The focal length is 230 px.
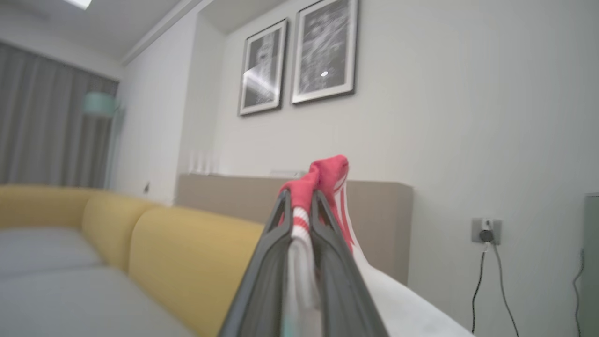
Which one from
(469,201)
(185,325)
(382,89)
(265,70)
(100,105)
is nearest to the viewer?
(185,325)

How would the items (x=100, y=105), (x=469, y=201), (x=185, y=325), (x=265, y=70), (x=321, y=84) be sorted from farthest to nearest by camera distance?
(x=100, y=105) > (x=265, y=70) > (x=321, y=84) > (x=469, y=201) > (x=185, y=325)

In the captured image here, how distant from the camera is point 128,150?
1943mm

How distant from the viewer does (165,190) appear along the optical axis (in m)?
1.509

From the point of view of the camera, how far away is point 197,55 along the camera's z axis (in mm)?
1663

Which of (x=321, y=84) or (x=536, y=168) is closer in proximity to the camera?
(x=536, y=168)

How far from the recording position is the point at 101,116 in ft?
8.132

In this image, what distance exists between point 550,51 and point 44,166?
13.096 ft

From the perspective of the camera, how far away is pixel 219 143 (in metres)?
1.685

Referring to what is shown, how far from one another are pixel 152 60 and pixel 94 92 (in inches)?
56.87

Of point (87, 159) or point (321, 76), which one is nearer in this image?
point (321, 76)

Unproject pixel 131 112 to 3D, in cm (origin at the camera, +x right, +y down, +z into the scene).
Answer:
(-153.7, -60.0, 203.9)

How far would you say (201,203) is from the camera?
4.218 feet

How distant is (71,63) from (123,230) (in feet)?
8.825

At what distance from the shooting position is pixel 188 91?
63.67 inches

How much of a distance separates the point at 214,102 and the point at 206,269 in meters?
1.426

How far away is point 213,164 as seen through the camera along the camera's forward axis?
5.554 feet

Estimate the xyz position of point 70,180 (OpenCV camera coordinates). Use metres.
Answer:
(-2.638, 0.027, 2.519)

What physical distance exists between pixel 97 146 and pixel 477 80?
3.469 m

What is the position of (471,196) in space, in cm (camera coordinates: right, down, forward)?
(64.0, 6.8, 83.6)

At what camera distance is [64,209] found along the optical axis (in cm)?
158.1

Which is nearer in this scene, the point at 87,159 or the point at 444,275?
the point at 444,275

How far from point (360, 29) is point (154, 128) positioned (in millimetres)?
1570
